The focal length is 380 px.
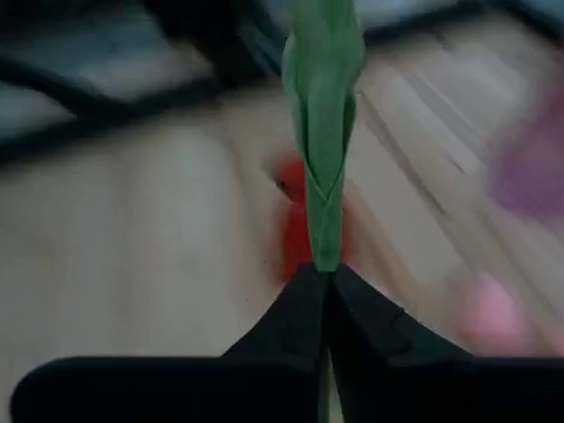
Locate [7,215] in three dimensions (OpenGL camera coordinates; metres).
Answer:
(-0.292, -0.004, -0.409)

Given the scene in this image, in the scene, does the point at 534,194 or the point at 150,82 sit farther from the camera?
the point at 150,82

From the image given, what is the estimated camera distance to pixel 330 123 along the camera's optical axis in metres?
0.099

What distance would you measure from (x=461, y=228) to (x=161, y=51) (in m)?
0.523

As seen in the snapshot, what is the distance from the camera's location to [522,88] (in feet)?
1.287

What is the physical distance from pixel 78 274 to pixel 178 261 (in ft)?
0.304

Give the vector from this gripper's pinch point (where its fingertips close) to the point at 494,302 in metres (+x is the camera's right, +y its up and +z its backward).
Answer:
(0.118, -0.037, -0.122)

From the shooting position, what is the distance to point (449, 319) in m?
0.255

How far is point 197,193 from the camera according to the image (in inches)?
14.86

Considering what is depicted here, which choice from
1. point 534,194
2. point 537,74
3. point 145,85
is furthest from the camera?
point 145,85

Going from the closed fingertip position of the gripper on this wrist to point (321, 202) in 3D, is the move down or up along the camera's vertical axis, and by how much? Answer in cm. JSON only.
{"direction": "up", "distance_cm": 2.1}

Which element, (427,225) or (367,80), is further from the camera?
(367,80)

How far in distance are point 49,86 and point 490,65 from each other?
49.0 cm

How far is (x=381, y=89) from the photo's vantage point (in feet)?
1.427

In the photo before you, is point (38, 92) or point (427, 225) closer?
point (427, 225)

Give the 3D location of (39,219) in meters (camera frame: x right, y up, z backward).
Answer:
(-0.250, -0.008, -0.395)

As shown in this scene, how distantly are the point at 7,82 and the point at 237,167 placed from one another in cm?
25.5

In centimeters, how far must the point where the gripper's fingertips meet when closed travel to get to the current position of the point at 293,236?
13.6

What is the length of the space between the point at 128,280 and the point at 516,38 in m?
0.509

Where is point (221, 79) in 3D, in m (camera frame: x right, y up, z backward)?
(-0.075, 0.164, -0.475)

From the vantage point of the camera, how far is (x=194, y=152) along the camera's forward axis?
0.422 meters

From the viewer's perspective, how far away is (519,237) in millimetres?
284

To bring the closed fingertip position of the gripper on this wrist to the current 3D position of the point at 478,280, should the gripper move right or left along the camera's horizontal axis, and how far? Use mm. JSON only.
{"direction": "right", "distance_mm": 128}

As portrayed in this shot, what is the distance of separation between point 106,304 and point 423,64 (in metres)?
0.426

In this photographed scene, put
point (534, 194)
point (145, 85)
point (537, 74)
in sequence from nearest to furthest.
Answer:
point (534, 194) → point (537, 74) → point (145, 85)

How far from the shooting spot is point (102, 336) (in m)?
0.293

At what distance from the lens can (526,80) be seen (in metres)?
0.399
